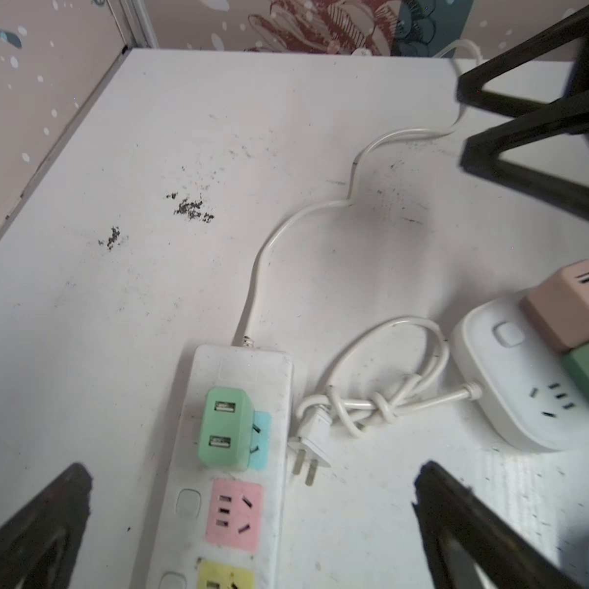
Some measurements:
**Suppose the white hub is to be moved into the white power strip's column of the photo. Is the needed shift toward the right?**
no

**If the photo were cut along a vertical line running between the white hub and the white power strip, which piece would hold the white hub, the right or left one?**
right

